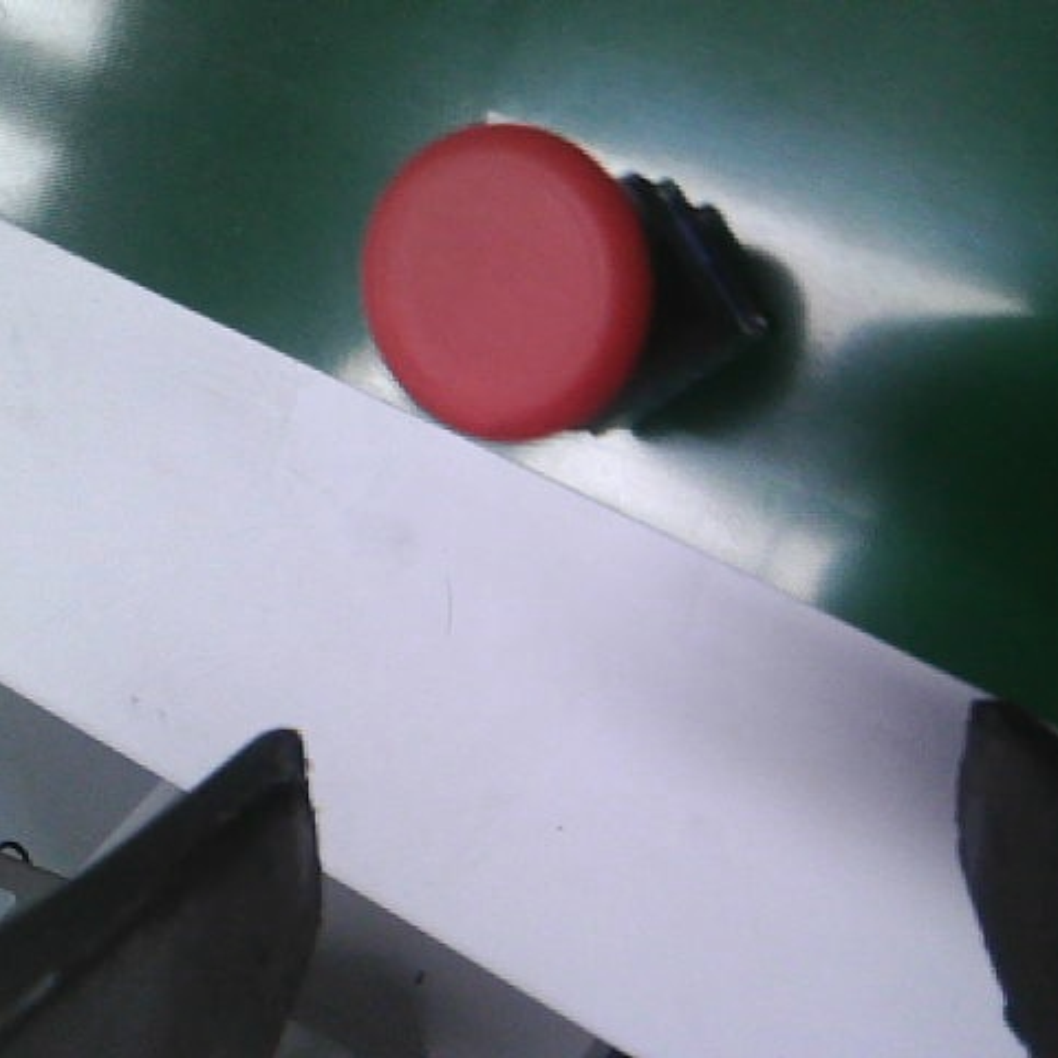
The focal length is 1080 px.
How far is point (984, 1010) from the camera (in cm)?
26.7
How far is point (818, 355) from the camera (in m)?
0.194
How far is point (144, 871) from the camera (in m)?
0.084
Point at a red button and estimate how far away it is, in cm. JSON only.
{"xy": [508, 274], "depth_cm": 12.6}
